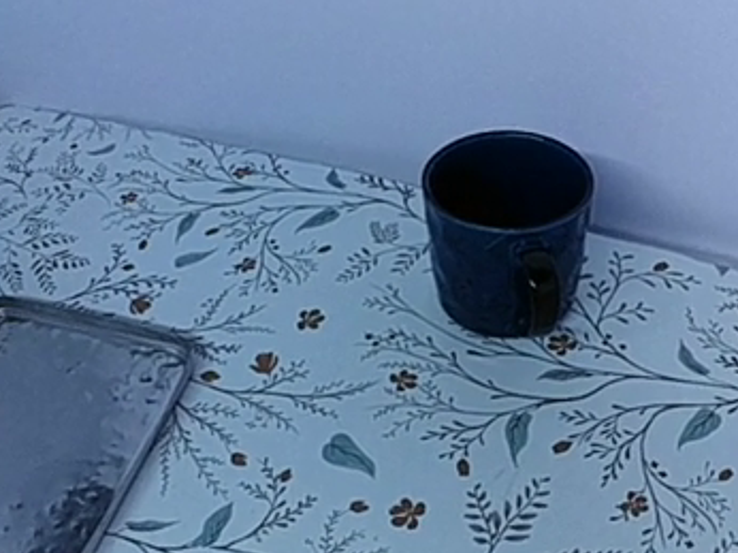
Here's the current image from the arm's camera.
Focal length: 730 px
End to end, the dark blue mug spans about 114 mm.
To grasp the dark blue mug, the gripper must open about 78 mm.
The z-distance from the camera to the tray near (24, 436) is 361 mm.
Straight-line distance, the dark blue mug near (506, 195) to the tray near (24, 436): 313 mm.
